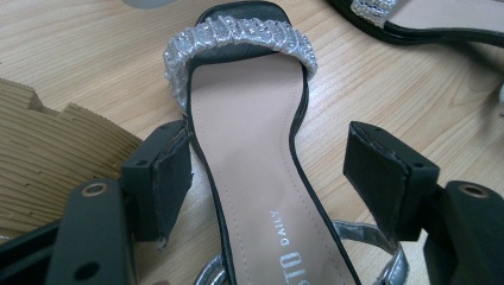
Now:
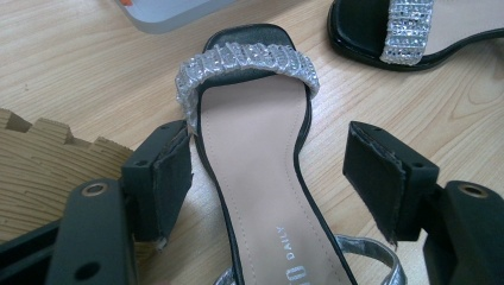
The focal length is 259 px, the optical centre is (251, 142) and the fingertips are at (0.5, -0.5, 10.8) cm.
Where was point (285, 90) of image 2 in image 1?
[281, 70]
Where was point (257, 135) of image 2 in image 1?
[251, 117]
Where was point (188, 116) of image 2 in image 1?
[177, 94]
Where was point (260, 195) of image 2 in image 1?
[253, 178]
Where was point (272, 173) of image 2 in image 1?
[267, 157]
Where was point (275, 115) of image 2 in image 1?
[270, 96]
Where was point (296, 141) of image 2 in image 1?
[292, 124]
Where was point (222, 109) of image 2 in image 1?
[214, 89]
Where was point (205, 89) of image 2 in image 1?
[196, 66]
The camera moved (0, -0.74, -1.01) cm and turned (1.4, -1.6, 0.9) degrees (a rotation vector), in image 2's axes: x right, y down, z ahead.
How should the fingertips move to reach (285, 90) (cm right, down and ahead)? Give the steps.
In image 1: (281, 70)
Lens distortion: small
Without the rotation = (281, 70) rotated by (-1.4, 1.6, -0.9) degrees = (287, 76)
Parallax in y = 76 - 90 = -14 px
Pixels from centre = 76 - 142 = -66 px
Depth = (focal length * move down - pixels from centre * move ahead) / parallax = (259 * (-0.74) - (-66) * (-1.01)) / (-14) = (-191.66 - 66.66) / (-14) = -258.32 / (-14) = 18.5 cm
Right of the camera = (x - centre x) * depth / focal length = (285 - 251) * 18.5 / 259 = 2.4 cm
Down from the camera = (y - centre y) * depth / focal length = (90 - 142) * 18.5 / 259 = -3.7 cm
Offset = (right, down, depth) - fingertips = (2.4, -3.7, 18.5) - (0.5, -0.5, 10.8) = (1.9, -3.2, 7.7) cm
Between the fingers? no
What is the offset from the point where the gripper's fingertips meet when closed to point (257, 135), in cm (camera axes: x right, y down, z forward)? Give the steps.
In image 1: (251, 117)
Lens distortion: small
Without the rotation = (251, 117) rotated by (-1.4, 1.6, -0.9) degrees = (258, 123)
Parallax in y = 123 - 135 = -12 px
Pixels from centre = 123 - 142 = -19 px
Depth = (focal length * move down - pixels from centre * move ahead) / parallax = (259 * (-0.74) - (-19) * (-1.01)) / (-12) = (-191.66 - 19.19) / (-12) = -210.85 / (-12) = 17.6 cm
Right of the camera = (x - centre x) * depth / focal length = (257 - 251) * 17.6 / 259 = 0.4 cm
Down from the camera = (y - centre y) * depth / focal length = (135 - 142) * 17.6 / 259 = -0.5 cm
Offset = (right, down, depth) - fingertips = (0.4, -0.5, 17.6) - (0.5, -0.5, 10.8) = (-0.1, 0.0, 6.8) cm
Between the fingers? no
